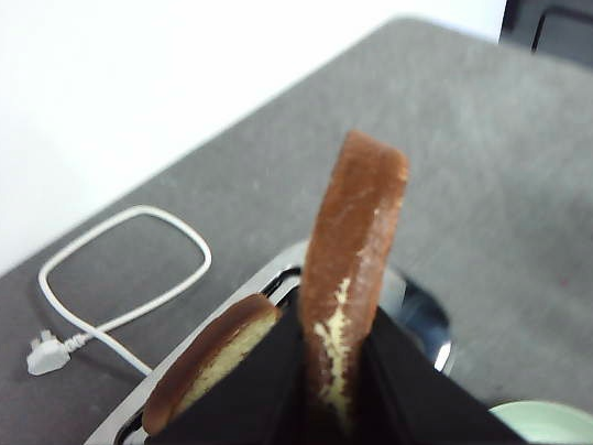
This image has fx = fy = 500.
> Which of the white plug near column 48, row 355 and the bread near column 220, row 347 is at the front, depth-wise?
bread
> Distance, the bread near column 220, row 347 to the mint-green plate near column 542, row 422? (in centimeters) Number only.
33.9
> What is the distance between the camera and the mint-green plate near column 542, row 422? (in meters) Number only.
0.467
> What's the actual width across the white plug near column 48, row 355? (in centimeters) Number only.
4.2
